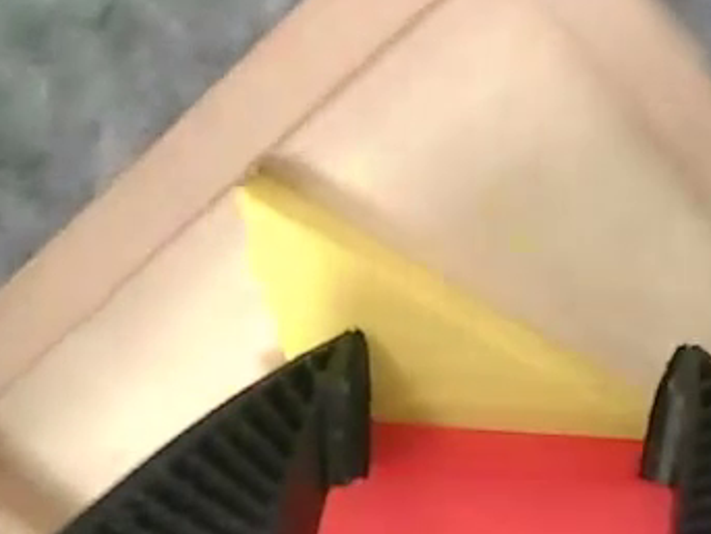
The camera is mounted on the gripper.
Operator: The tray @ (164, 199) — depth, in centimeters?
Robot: 11.6 cm.
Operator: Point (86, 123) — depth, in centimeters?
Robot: 12.0 cm.
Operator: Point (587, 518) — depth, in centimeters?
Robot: 12.8 cm.
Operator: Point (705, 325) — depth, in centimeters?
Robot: 12.2 cm.
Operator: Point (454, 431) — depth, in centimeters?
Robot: 12.8 cm.
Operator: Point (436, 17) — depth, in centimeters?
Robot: 10.8 cm.
